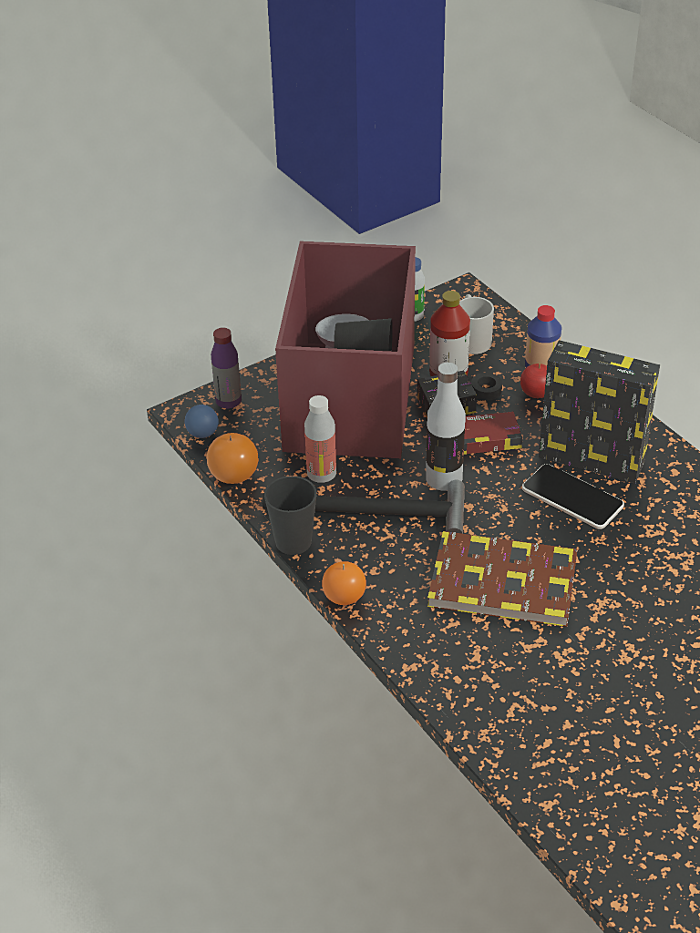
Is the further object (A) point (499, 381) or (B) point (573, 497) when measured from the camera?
(A) point (499, 381)

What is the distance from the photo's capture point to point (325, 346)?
2573 millimetres

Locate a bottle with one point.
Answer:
[449, 334]

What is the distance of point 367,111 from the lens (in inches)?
151.62

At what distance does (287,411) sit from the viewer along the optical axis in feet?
7.935

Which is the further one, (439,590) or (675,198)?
(675,198)

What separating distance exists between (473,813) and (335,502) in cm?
71.9

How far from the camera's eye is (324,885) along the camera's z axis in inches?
102.44

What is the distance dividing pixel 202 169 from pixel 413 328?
192.5 cm

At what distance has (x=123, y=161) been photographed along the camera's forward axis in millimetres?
4397

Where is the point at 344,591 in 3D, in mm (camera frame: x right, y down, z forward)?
(-7, 185, 2187)

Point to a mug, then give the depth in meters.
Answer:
(478, 322), 2.618 meters

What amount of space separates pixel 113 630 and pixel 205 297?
3.788 feet

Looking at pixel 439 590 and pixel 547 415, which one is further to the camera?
pixel 547 415

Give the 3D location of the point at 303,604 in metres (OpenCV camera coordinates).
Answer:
(-0.096, 0.288, 3.089)

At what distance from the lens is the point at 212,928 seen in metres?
2.544

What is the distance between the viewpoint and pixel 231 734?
2845mm

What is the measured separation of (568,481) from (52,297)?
1.940 meters

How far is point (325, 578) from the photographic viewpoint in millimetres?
2201
